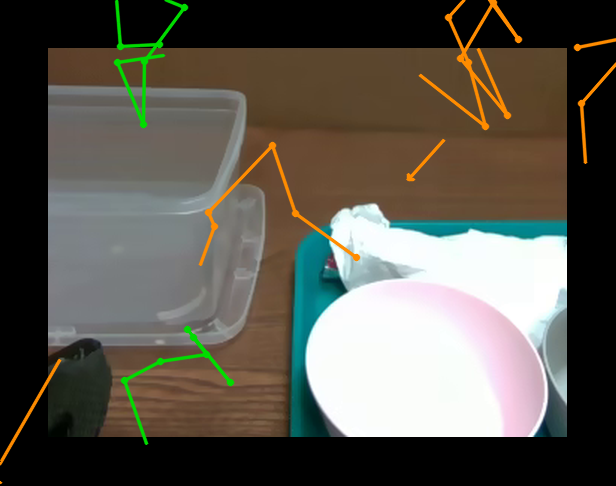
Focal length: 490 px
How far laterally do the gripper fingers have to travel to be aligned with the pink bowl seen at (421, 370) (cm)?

right: 4.6 cm

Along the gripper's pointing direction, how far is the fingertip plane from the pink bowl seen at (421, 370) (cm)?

14.1 cm

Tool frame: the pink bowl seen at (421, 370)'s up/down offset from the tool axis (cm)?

down: 14.7 cm

